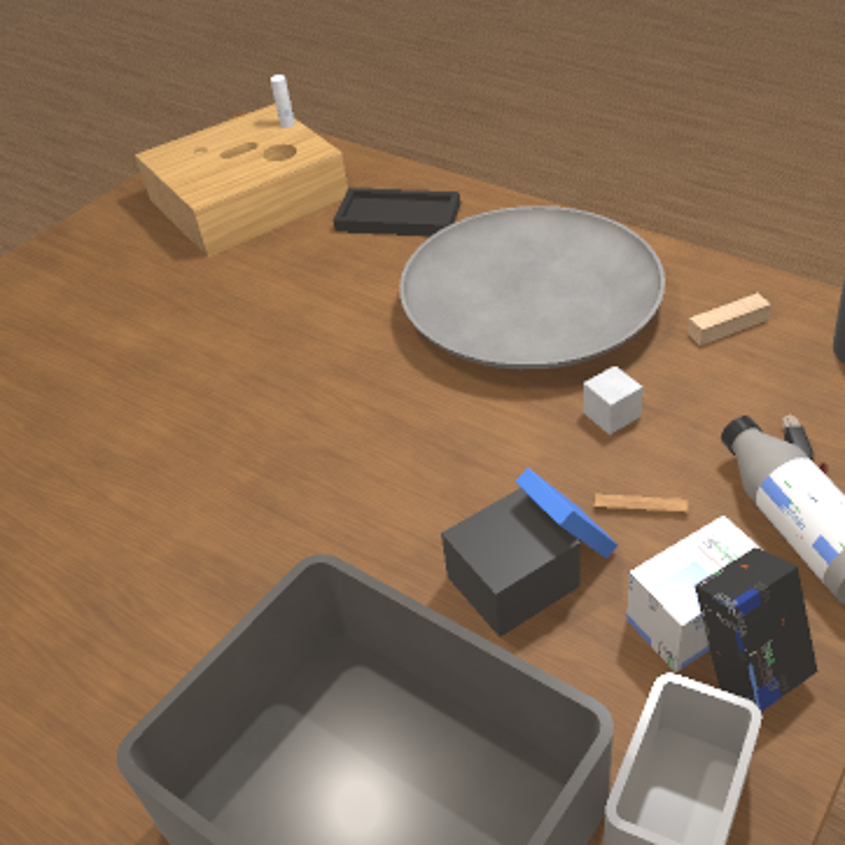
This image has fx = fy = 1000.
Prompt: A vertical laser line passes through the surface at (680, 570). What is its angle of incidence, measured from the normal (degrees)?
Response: 0

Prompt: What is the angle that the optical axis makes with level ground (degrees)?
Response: 44

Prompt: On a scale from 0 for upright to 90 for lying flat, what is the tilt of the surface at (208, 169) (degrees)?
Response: 89

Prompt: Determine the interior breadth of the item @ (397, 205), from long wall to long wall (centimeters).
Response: 5.1

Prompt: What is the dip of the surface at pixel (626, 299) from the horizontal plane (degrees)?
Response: 23

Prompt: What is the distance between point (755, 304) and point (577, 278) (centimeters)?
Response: 17.7

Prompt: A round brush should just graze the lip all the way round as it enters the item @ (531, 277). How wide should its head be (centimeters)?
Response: 24.3

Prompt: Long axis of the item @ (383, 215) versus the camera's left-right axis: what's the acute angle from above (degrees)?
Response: 12

